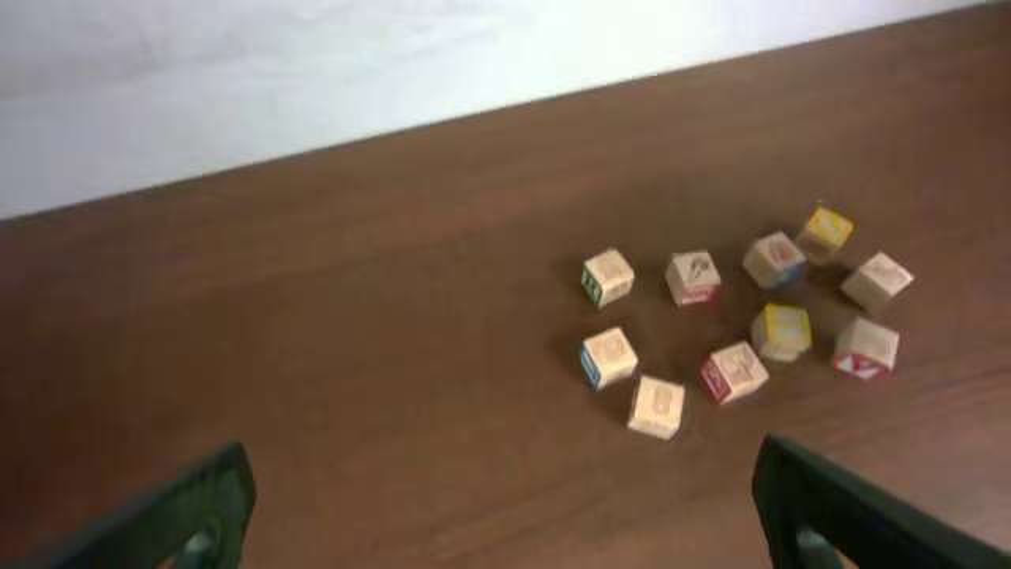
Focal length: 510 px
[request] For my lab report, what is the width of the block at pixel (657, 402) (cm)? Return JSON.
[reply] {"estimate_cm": 3.3}
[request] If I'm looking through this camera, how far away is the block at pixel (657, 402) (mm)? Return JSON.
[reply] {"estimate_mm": 354}
